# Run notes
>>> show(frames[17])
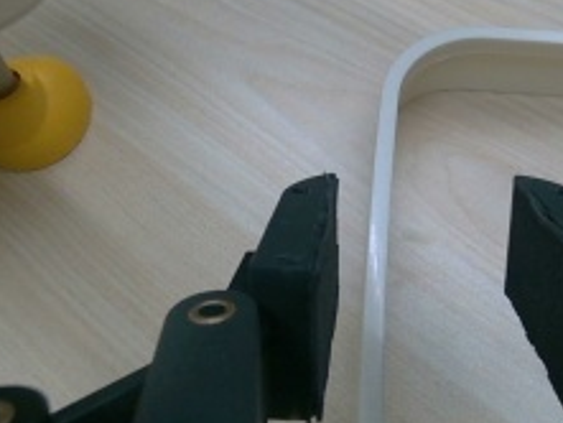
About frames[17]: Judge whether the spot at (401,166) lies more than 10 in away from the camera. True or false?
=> false
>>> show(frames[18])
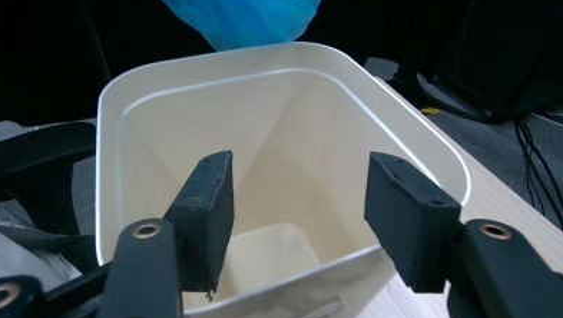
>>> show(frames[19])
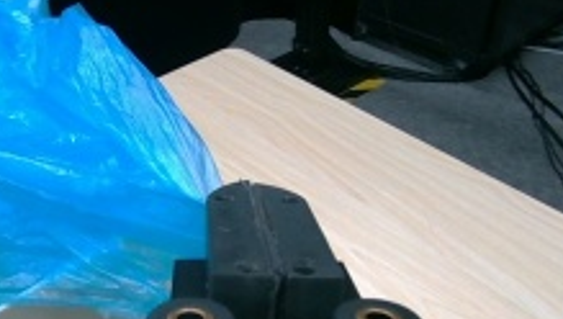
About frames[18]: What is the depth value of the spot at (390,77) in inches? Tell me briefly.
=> 71.9 in, roughly.
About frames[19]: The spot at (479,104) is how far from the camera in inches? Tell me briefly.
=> 70.6 in, roughly.
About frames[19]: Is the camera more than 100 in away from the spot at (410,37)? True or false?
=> false
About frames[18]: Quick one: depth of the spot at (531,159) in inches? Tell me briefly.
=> The depth is 59.8 in.
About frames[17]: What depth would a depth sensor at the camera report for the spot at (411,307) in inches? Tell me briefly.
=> Close to 6.8 in.
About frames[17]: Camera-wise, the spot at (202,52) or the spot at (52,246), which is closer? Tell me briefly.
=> It's the spot at (52,246).
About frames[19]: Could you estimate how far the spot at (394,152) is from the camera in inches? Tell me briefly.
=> The depth is 24.1 in.
